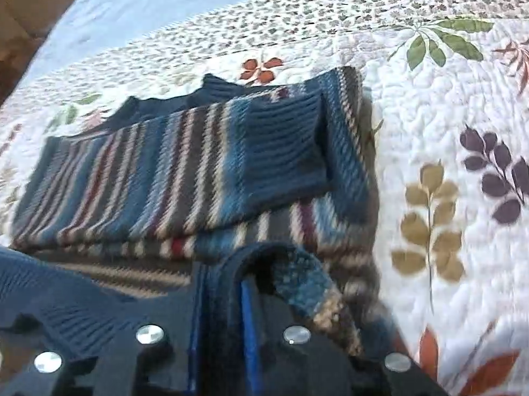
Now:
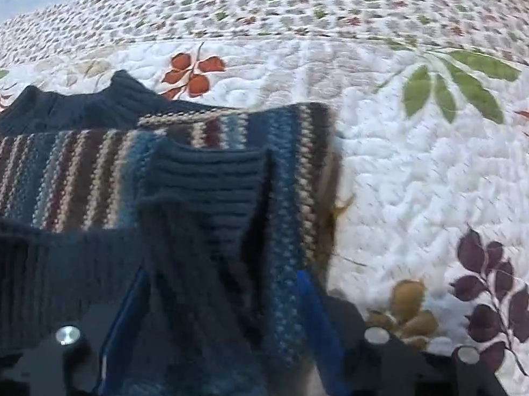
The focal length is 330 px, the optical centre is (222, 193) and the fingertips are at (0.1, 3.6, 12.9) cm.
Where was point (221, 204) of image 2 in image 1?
[298, 125]
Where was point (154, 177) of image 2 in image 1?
[250, 122]
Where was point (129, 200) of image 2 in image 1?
[234, 140]
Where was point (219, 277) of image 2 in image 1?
[303, 161]
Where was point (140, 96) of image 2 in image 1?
[227, 87]
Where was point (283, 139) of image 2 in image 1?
[329, 86]
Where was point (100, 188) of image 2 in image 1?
[211, 139]
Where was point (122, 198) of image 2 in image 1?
[229, 141]
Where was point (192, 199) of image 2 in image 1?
[278, 127]
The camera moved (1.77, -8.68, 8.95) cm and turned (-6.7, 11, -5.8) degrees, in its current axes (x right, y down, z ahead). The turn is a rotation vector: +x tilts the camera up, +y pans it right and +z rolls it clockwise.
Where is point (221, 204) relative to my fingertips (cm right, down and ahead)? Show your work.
Match in image 1: (298, 125)
Lens distortion: small
Without the rotation = (298, 125) rotated by (6.7, -11, 5.8) degrees = (243, 91)
Disparity in y = 91 - 204 = -113 px
Pixels from centre = 91 - 193 = -102 px
Depth = (focal length × move down - pixels from centre × move ahead) / disparity = (330 × (-8.68) - (-102) × 8.95) / (-113) = (-2864.4 - (-912.9)) / (-113) = -1951.5 / (-113) = 17.3 cm
Right of the camera = (x - centre x) × depth / focal length = (221 - 222) × 17.3 / 330 = -0.1 cm
Down from the camera = (y - centre y) × depth / focal length = (204 - 193) × 17.3 / 330 = 0.6 cm
Offset = (right, down, depth) - fingertips = (-0.1, 0.6, 17.3) - (0.1, 3.6, 12.9) = (-0.2, -3.0, 4.4) cm
Between the fingers? no
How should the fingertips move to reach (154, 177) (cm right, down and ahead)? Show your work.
Match in image 1: (250, 122)
Lens distortion: small
Without the rotation = (250, 122) rotated by (6.7, -11, 5.8) degrees = (196, 80)
Disparity in y = 80 - 177 = -97 px
Pixels from centre = 80 - 193 = -113 px
Depth = (focal length × move down - pixels from centre × move ahead) / disparity = (330 × (-8.68) - (-113) × 8.95) / (-97) = (-2864.4 - (-1011.35)) / (-97) = -1853.05 / (-97) = 19.1 cm
Right of the camera = (x - centre x) × depth / focal length = (154 - 222) × 19.1 / 330 = -3.9 cm
Down from the camera = (y - centre y) × depth / focal length = (177 - 193) × 19.1 / 330 = -0.9 cm
Offset = (right, down, depth) - fingertips = (-3.9, -0.9, 19.1) - (0.1, 3.6, 12.9) = (-4.0, -4.5, 6.2) cm
Between the fingers? no
